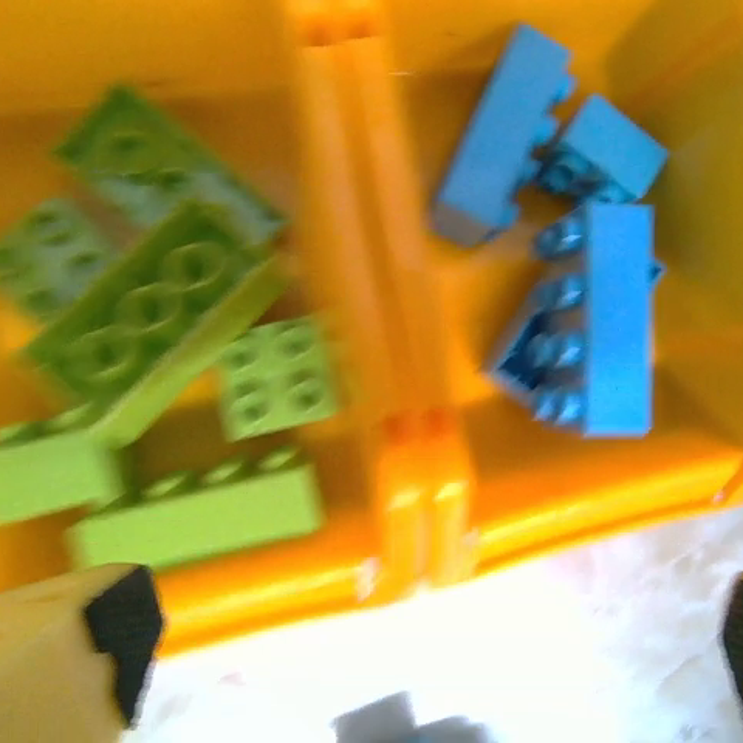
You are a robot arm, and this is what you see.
### If the lime green lego located at (129, 150) were in the middle of the frame, which direction, left or right, would the camera turn to put the lime brick located at (277, 386) there instead?
right

### Sweeping your gaze down the frame from its upper edge, which would you notice first, the blue brick located at (593, 359) or the blue lego located at (494, 166)?
the blue lego

### In top-left-origin pixel coordinates, is the y of the lime brick located at (277, 386) minus the y of the lime green lego located at (129, 150) positive or negative?
positive

### If a caption for this image read 'the lime green lego located at (129, 150) is on the right, the blue lego located at (494, 166) is on the left', would the caption contain an error?
yes

### Measuring in pixels up from the bottom edge of the photo, is the blue lego located at (494, 166) at a lesser height than the blue brick located at (593, 359)?
no

